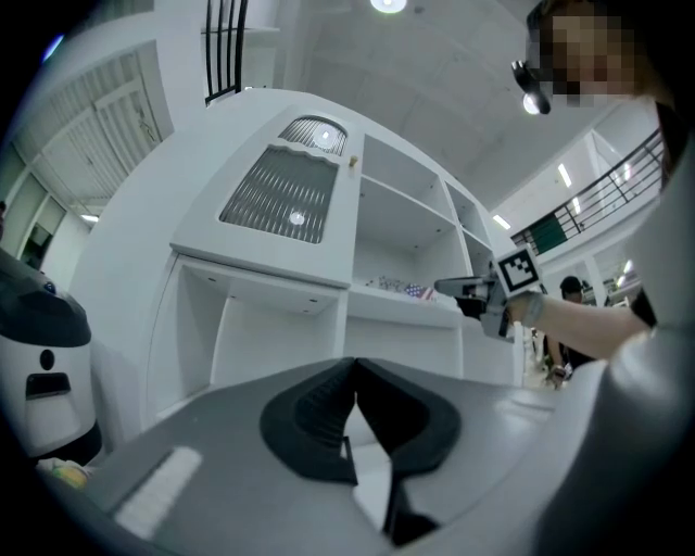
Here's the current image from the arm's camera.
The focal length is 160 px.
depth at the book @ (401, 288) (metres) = 0.34
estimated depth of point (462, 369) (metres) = 0.64
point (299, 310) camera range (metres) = 0.40
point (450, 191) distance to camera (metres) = 0.72
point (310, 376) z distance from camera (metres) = 0.08
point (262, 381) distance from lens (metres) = 0.07
